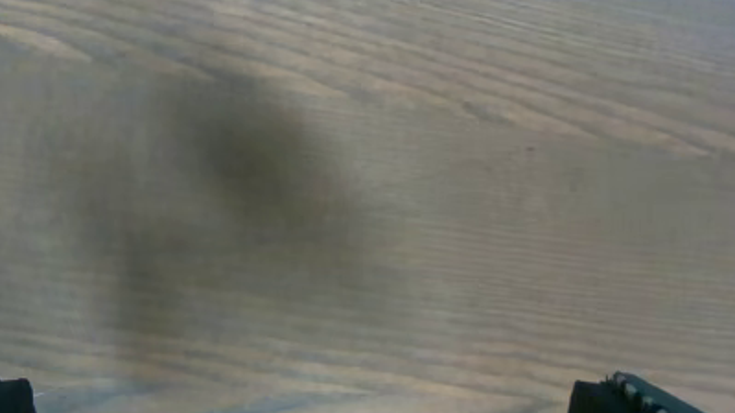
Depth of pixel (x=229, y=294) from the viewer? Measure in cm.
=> About 31.9 cm
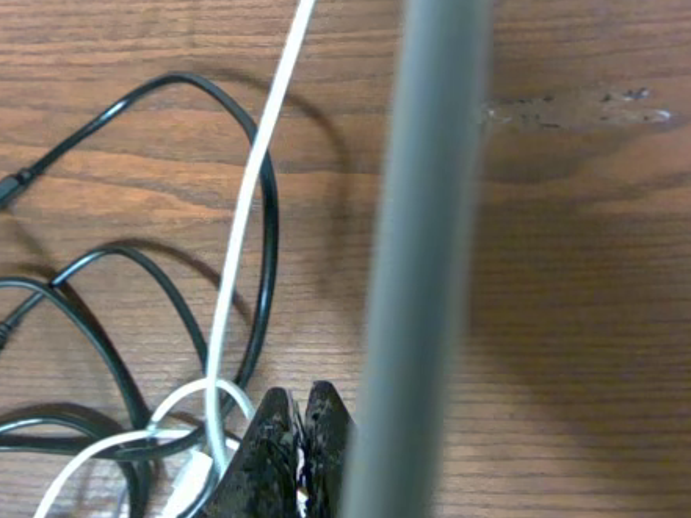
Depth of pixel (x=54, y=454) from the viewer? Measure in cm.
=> About 19.7 cm
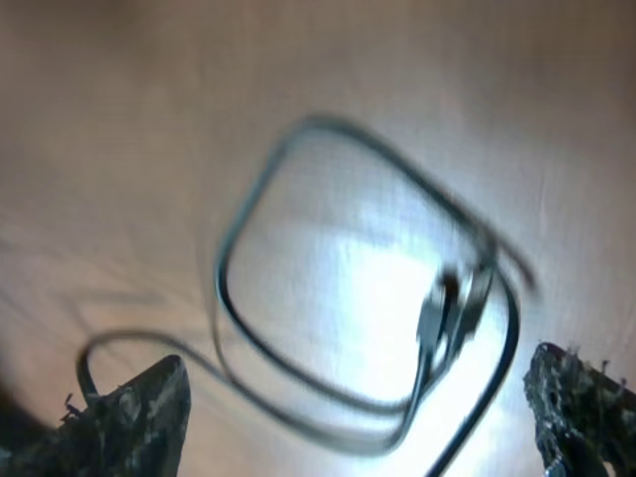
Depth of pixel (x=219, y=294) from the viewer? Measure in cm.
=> About 24.9 cm
